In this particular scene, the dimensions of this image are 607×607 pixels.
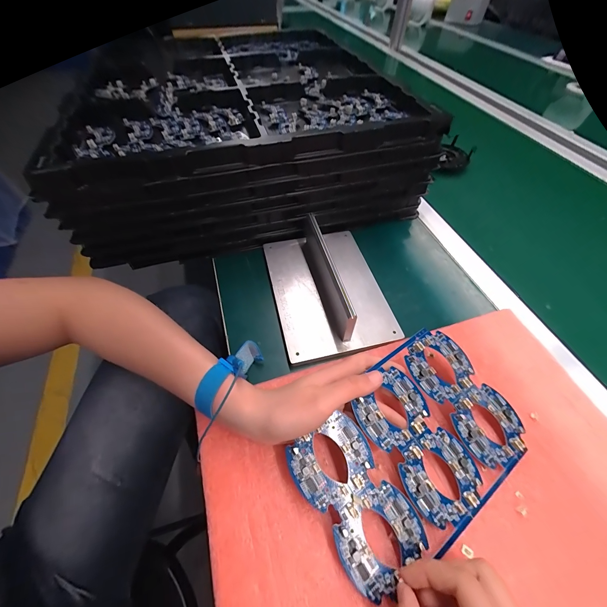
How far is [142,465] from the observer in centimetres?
33.1

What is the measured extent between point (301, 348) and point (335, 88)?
0.459 m

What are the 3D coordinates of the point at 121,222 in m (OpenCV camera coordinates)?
(-0.220, -0.098, 0.333)

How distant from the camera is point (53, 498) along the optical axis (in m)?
0.307

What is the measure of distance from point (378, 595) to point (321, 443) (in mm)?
107

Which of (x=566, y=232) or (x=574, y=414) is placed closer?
(x=574, y=414)

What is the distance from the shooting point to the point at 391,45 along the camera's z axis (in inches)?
46.05

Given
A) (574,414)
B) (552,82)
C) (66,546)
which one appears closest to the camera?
(574,414)

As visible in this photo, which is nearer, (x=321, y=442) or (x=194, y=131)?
(x=321, y=442)

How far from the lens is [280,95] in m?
0.451

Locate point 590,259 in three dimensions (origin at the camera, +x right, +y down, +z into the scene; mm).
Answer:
(795, -122, 761)

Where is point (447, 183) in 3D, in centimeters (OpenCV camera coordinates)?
(31.7, -26.5, 60.8)

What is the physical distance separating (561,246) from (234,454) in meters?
0.987

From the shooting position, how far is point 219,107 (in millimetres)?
429

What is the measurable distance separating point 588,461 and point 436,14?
88.73 inches

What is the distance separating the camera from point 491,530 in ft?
0.736

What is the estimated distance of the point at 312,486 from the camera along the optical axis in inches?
8.63

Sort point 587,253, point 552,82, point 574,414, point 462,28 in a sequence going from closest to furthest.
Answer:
point 574,414, point 587,253, point 552,82, point 462,28

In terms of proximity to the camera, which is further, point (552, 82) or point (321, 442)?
point (552, 82)

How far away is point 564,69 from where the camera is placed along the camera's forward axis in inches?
44.89

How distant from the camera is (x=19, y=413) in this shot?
1.135ft

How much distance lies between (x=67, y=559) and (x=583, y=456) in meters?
0.552

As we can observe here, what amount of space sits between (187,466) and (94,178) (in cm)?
75.6
